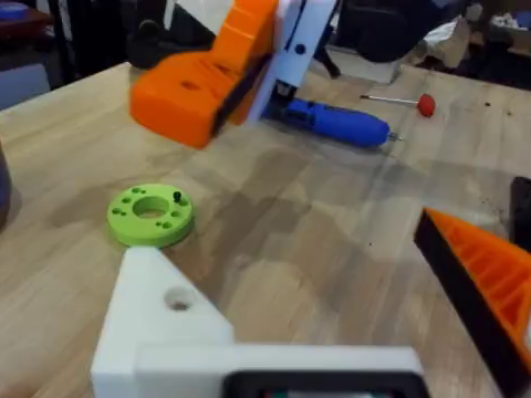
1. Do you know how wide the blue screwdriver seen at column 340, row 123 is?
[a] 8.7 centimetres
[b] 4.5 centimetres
b
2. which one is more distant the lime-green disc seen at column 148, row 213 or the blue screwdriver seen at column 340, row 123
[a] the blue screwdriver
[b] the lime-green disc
a
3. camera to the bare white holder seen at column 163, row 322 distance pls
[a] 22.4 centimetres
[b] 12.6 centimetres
b
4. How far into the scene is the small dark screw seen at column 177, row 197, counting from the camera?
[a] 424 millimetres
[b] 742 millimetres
a
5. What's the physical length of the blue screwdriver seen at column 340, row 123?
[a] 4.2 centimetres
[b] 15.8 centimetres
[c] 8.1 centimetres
b
